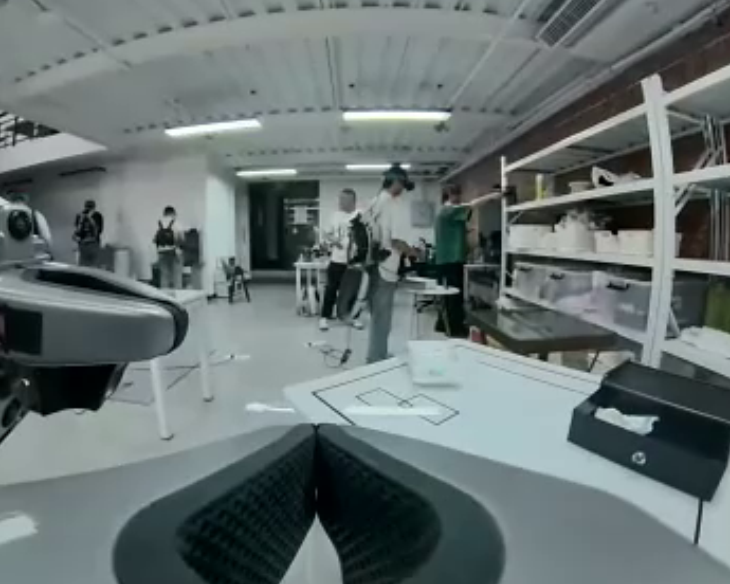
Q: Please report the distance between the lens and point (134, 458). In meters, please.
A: 1.339 meters
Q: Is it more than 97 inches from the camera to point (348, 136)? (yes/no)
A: yes
